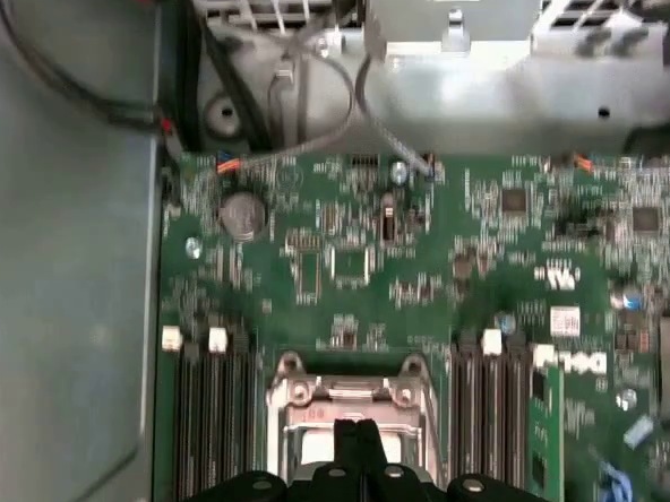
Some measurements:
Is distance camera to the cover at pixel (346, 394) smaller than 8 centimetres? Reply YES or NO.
NO
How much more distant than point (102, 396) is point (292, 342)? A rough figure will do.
by 4 centimetres
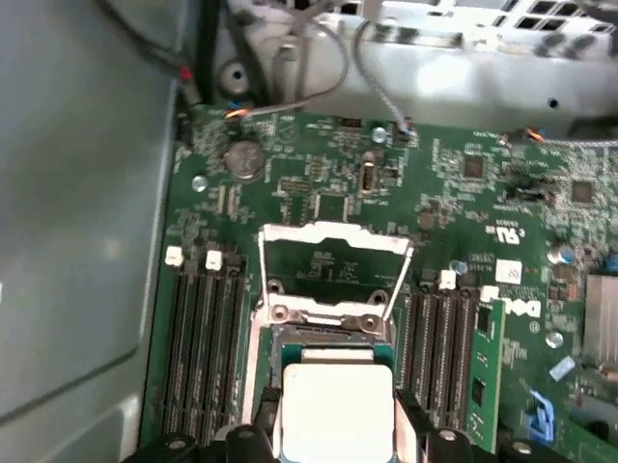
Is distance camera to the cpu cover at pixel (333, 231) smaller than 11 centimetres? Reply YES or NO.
NO
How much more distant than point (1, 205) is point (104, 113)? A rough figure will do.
by 4 centimetres
